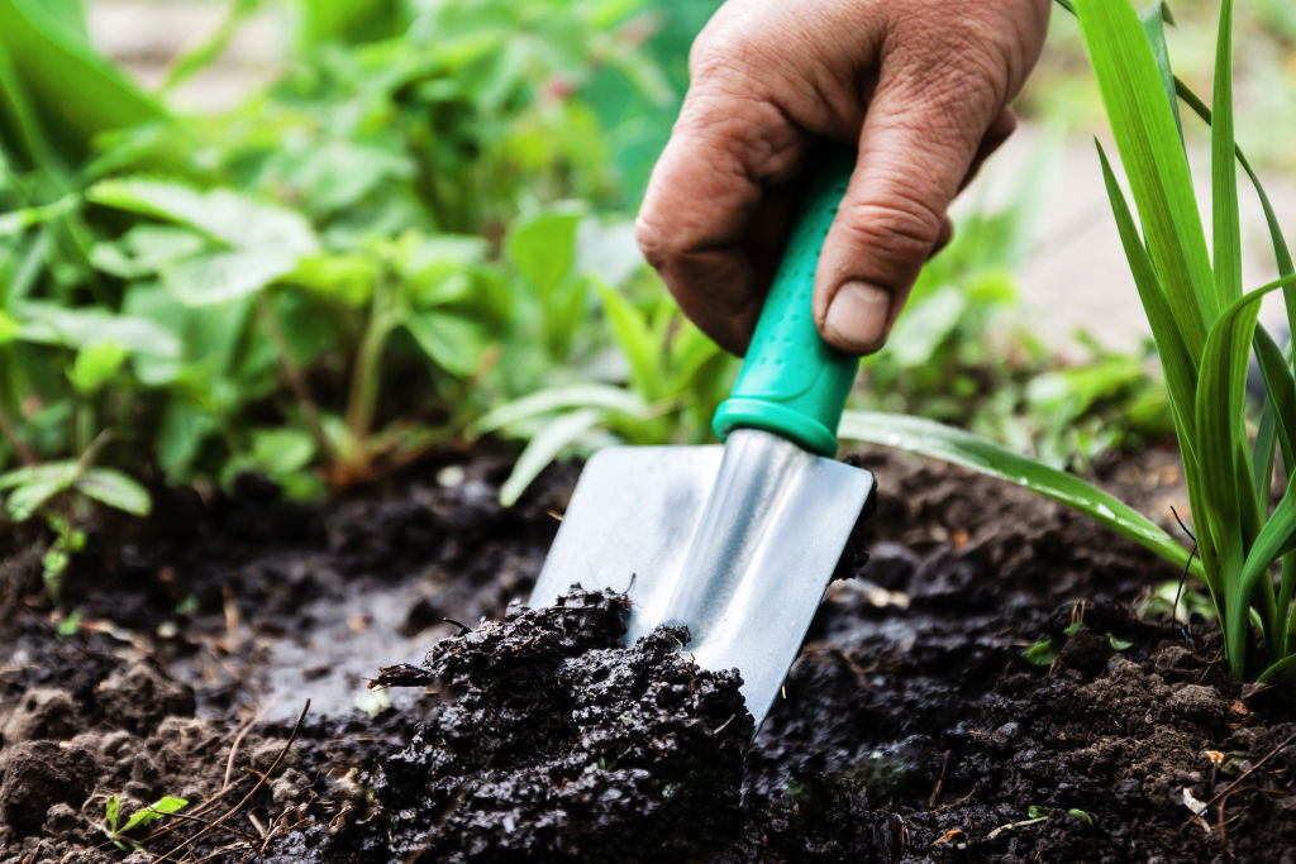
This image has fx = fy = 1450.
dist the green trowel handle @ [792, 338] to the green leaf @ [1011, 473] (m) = 0.082
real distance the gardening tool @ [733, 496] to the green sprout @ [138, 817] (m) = 0.201
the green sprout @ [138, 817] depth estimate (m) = 0.422
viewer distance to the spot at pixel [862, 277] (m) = 0.462
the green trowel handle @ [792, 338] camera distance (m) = 0.473
